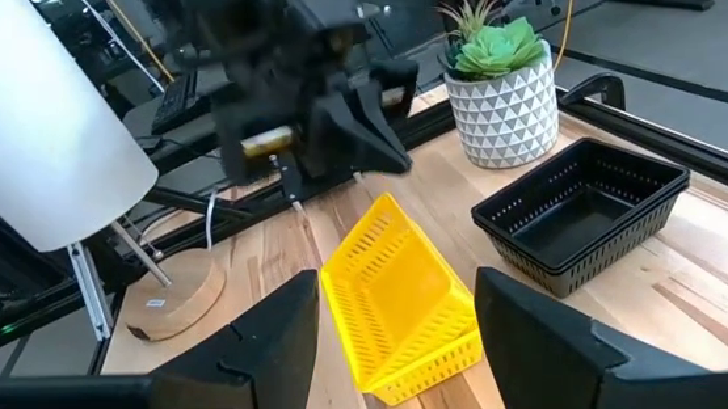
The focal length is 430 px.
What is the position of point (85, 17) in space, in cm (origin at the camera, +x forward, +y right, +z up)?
(317.5, -209.0, 140.4)

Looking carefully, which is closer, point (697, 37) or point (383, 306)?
point (383, 306)

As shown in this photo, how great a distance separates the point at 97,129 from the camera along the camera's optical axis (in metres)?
0.443

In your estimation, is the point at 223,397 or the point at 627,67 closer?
the point at 223,397

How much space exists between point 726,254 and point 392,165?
30.4 cm

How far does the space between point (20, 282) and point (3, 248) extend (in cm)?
23.6

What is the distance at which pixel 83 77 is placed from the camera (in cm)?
44.8

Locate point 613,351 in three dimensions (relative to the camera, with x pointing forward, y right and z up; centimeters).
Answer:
(6.4, 3.8, -2.2)

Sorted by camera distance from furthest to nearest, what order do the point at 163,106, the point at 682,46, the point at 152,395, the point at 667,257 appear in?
the point at 682,46 > the point at 163,106 > the point at 667,257 > the point at 152,395

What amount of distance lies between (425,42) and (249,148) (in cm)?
361.1

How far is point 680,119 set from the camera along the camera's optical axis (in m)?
1.902

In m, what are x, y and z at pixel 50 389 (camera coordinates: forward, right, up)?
(0.034, -0.026, -0.015)

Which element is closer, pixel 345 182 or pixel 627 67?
pixel 345 182

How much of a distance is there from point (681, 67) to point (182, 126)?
97.02 inches

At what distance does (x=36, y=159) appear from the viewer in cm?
40.4

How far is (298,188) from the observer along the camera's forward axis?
2.264 ft

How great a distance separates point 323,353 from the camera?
0.434 m

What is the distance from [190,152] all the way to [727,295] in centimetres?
98.4

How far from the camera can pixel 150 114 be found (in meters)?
1.225

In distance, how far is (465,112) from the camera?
55.5 centimetres

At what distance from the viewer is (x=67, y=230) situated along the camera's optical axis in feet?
1.427

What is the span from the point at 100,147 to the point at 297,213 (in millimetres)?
297

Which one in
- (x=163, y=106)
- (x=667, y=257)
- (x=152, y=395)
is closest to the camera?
(x=152, y=395)
